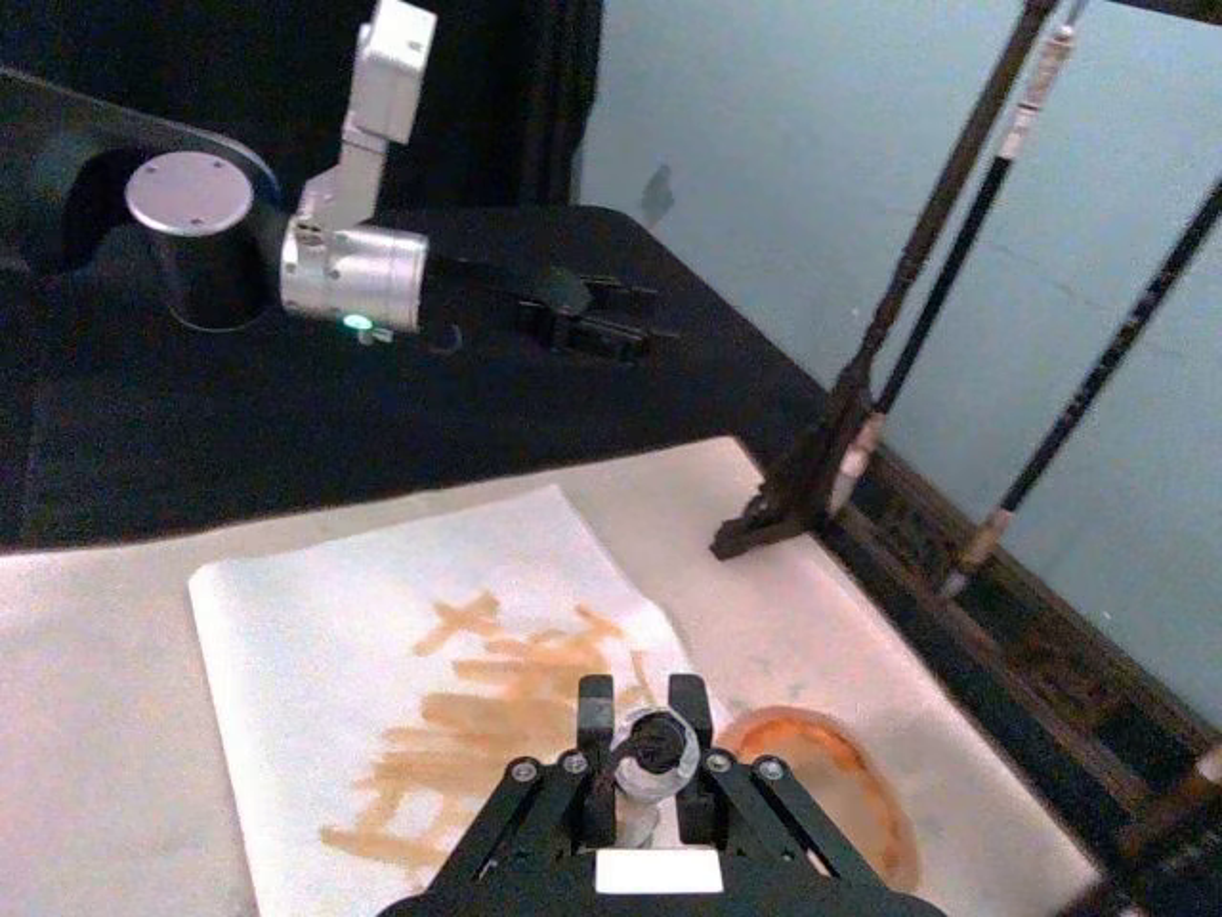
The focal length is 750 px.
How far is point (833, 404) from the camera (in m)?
0.438
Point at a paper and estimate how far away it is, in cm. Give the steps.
Position in the image: (388, 663)
Endpoints: (226, 754), (682, 651)
Apparent size = sqrt((682 - 226)^2 + (754 - 651)^2) = 467 px
True size: about 22.8 cm
Depth = focal length * true size / apparent size = 750 * 22.8 / 467 = 36.6 cm
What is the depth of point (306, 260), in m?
0.394
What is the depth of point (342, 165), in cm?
34.3
